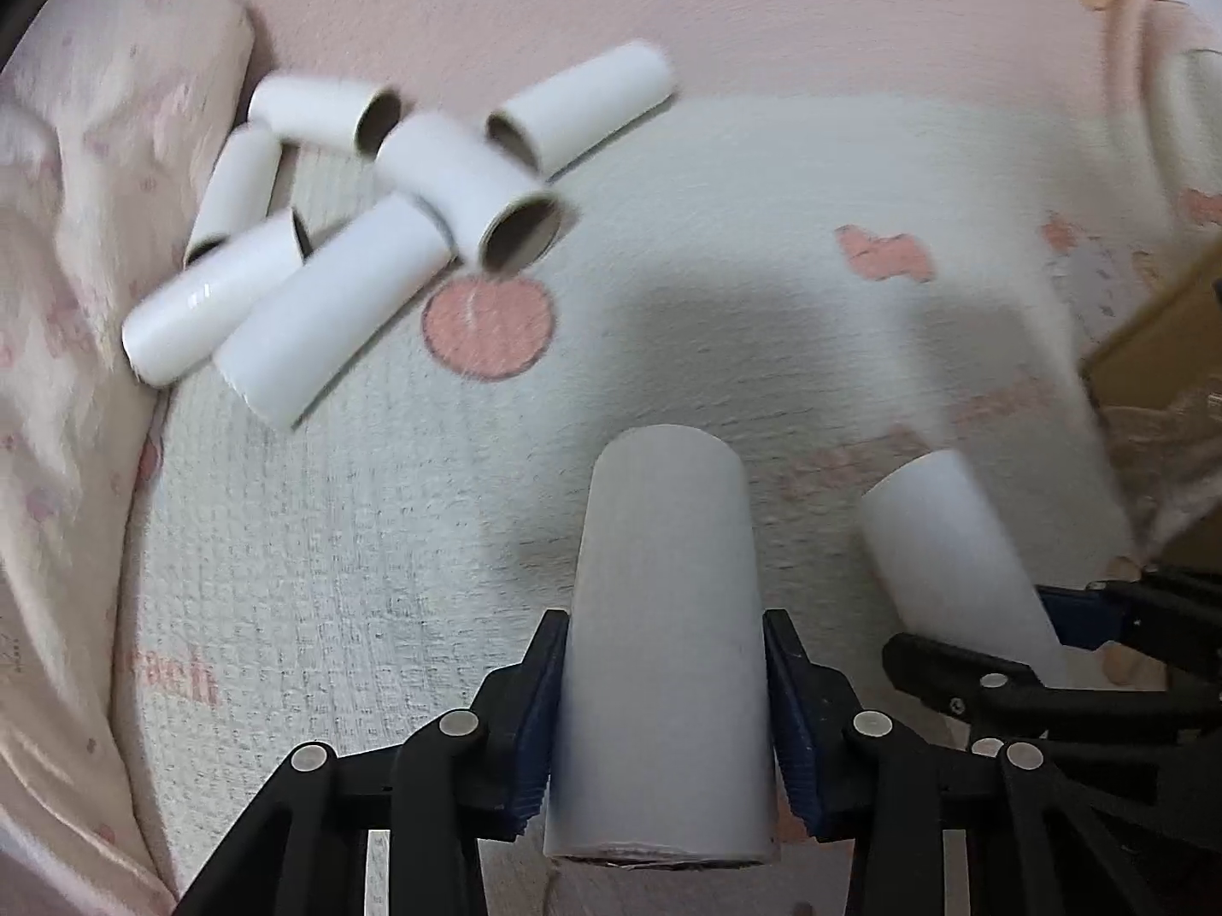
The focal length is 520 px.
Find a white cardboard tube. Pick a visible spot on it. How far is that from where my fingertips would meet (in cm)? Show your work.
Where the fingertips would meet: pixel (673, 626), depth ≈ 13.1 cm
White cardboard tube: pixel (663, 640), depth ≈ 9.7 cm
Forward = object depth - fingertip depth = 9.7 - 13.1 = -3.4 cm
Right of the fingertips ≈ -0.2 cm
Down from the fingertips ≈ -0.6 cm
Total distance = sqrt(forward^2 + right^2 + down^2) = sqrt((-3.4)^2 + (-0.2)^2 + (-0.6)^2) = 3.5 cm
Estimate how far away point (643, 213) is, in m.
0.213
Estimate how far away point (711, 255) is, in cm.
20.9
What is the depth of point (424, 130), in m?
0.168
